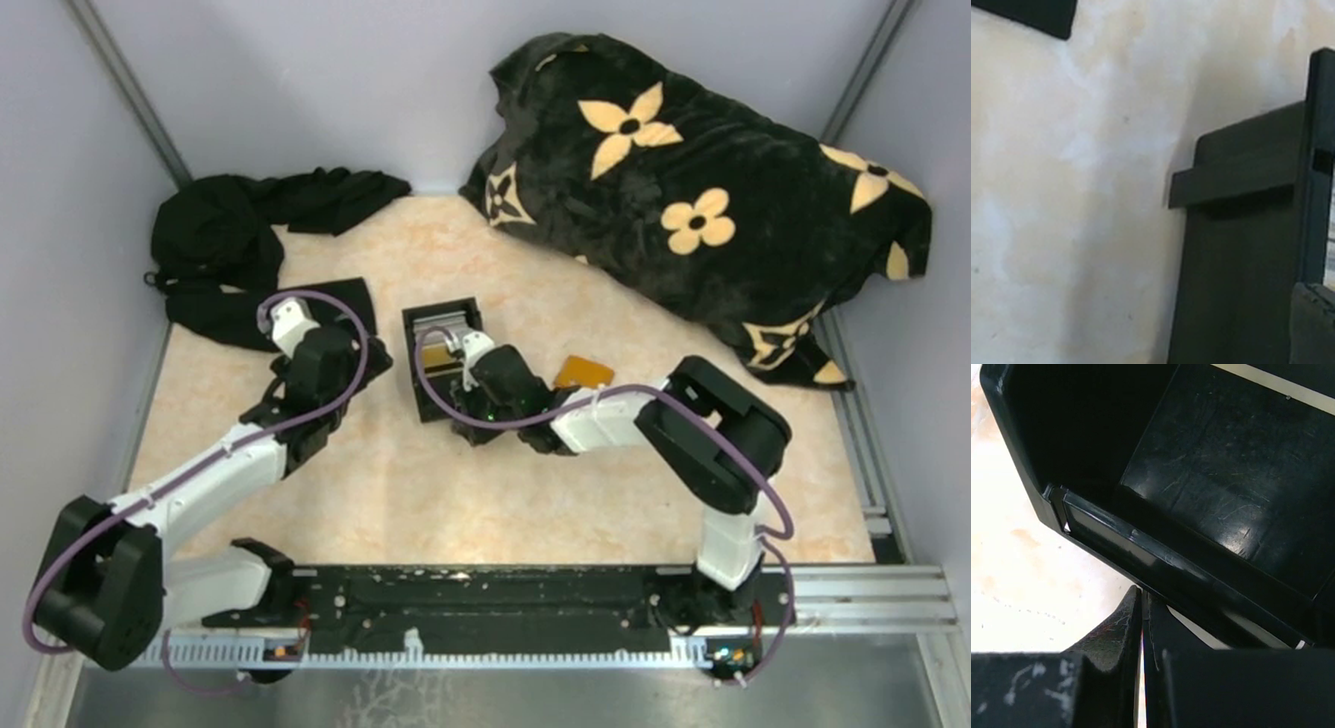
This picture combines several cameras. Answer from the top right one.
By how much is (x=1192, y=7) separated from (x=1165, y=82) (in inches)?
1.39

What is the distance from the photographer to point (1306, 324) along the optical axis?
142 mm

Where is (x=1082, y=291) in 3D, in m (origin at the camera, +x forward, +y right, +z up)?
(0.256, -0.025, -0.039)

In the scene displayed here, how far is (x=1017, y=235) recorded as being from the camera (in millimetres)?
246

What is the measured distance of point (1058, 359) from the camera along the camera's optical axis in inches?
9.74

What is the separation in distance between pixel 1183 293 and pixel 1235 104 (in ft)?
0.273

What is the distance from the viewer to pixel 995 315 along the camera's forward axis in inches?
9.37

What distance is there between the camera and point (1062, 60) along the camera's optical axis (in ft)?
0.868

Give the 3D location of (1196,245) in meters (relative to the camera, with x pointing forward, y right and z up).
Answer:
(0.266, 0.015, -0.023)

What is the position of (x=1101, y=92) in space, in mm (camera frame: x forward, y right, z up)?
(271, -20, 33)

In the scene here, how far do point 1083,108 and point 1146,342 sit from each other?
88mm

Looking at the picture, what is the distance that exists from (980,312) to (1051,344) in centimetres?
2.8

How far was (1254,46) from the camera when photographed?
312mm

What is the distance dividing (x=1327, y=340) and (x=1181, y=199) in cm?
14.4

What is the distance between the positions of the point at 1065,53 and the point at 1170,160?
57 millimetres

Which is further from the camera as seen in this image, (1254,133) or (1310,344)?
(1254,133)

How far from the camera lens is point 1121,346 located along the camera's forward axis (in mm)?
260

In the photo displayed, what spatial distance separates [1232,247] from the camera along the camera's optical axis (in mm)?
245

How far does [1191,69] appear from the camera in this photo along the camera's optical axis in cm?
29.4
